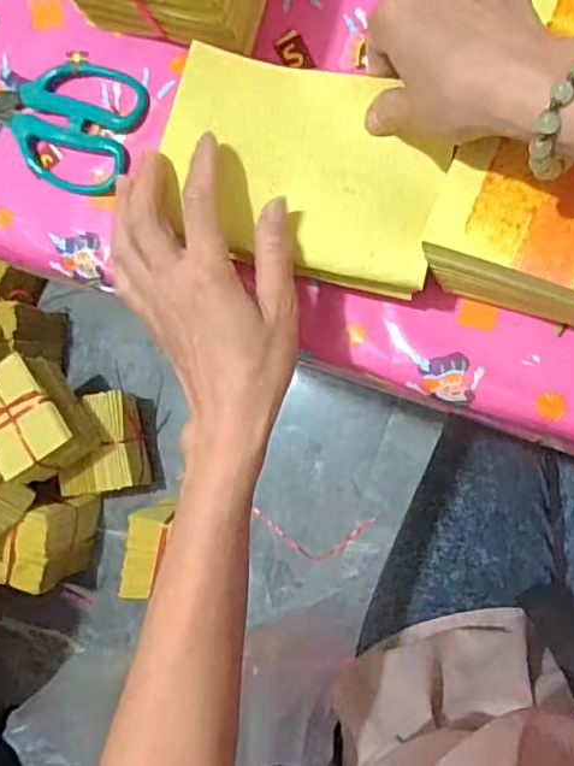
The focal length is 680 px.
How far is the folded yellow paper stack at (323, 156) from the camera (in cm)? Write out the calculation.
Opposite edges: (162, 135), (437, 196)
True size ≈ 15.7 cm
Apparent size = √((437 - 162)² + (196 - 135)²) = 282 px
Depth = focal length × true size / apparent size = 680 × 15.7 / 282 = 37.9 cm
